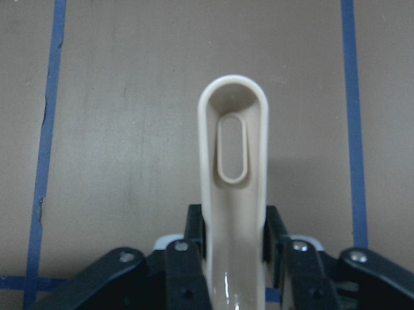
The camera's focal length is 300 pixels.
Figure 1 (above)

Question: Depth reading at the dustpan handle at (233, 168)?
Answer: 22.7 cm

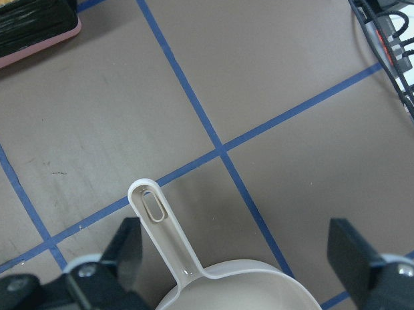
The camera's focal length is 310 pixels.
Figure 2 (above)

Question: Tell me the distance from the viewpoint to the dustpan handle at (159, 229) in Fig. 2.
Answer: 37.3 cm

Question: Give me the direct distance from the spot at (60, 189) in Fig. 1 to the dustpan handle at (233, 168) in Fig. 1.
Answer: 13.5 cm

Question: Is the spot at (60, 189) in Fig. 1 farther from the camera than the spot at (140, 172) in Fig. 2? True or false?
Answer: false

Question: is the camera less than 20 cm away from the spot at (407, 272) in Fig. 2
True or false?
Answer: true

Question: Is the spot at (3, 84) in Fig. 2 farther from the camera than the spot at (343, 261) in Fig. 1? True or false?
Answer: true

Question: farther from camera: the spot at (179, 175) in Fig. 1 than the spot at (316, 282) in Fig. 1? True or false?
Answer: true

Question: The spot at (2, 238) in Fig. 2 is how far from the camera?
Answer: 36.1 cm

